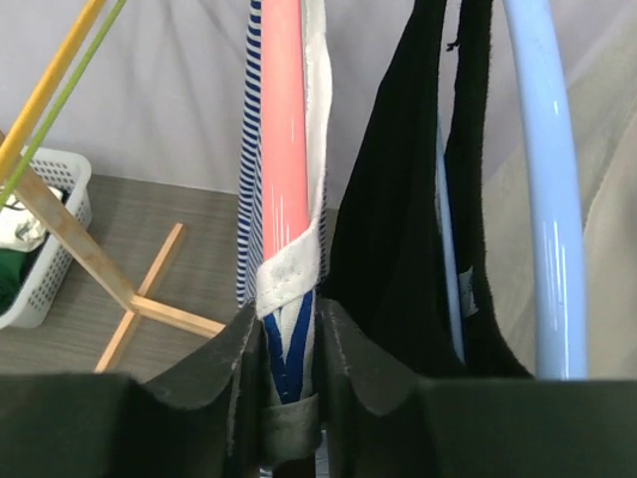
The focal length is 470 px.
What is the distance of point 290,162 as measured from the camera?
0.443 ft

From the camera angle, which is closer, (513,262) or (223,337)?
(223,337)

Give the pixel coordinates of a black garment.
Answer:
(398,205)

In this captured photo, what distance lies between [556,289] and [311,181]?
0.071 meters

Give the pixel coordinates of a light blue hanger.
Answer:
(535, 181)

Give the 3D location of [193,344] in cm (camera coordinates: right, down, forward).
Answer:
(-16.6, 14.0, 61.1)

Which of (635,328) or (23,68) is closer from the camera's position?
(635,328)

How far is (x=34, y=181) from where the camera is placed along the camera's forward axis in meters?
0.389

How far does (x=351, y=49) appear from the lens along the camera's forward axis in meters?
0.475

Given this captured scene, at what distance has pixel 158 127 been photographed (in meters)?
0.633

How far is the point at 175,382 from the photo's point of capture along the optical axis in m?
0.077

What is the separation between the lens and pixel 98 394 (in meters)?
0.032

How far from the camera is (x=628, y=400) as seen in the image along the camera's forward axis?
0.033 metres

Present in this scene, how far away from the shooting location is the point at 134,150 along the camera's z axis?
689 mm

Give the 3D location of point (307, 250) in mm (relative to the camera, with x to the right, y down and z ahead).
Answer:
(-3, 3, 126)

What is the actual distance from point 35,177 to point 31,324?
1.012ft

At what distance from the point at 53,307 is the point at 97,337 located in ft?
0.283

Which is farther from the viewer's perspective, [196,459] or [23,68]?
[23,68]
